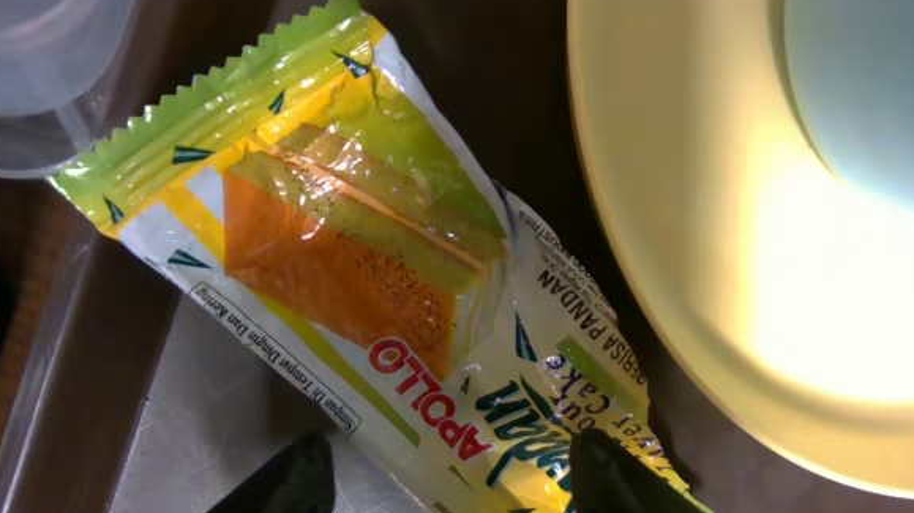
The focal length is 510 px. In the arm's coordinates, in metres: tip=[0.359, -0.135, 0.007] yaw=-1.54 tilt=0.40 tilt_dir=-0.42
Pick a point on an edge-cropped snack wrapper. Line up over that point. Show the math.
Edge-cropped snack wrapper: at (294, 188)
Going straight down, the gripper lands at: (440, 450)
Gap right in the image ≈ -0.027 m
Gap up in the image ≈ 0.049 m
Image right, in the arm's axes = (cos(yaw), sin(yaw)) = (cos(-1.54), sin(-1.54)) = (0.031, -1.000)
Image up, in the arm's axes = (-sin(yaw), cos(yaw)) = (1.000, 0.031)
Move = gap right × image right + gap up × image up = -0.027 × (0.031, -1.000) + 0.049 × (1.000, 0.031) = (0.048, 0.029) m
Goal = tip + move = (0.359, -0.135) + (0.048, 0.029) = (0.407, -0.106) m
Length of the move = √(0.048² + 0.029²) = 0.056 m
Lined up to begin with (within 0.02 m)? 0.056 ≥ 0.02, so no
